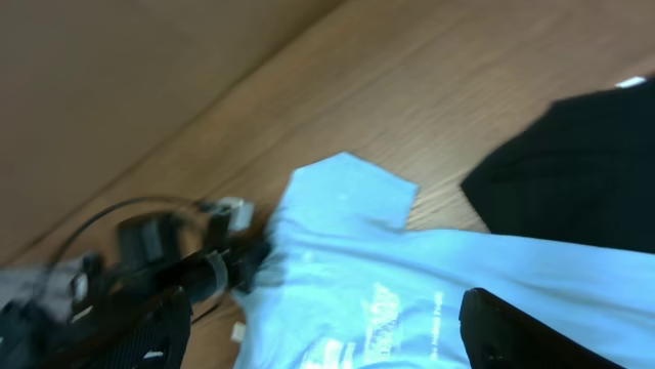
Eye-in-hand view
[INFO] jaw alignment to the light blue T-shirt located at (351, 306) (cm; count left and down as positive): (-3.8, +30.7)
